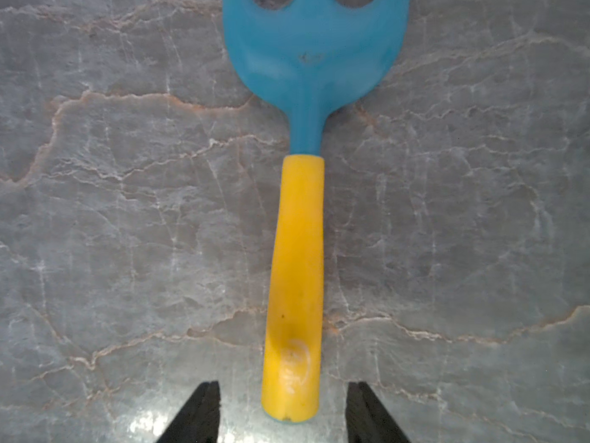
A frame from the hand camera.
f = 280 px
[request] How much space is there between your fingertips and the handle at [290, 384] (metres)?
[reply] The distance from the fingertips to the handle at [290, 384] is 0.017 metres.
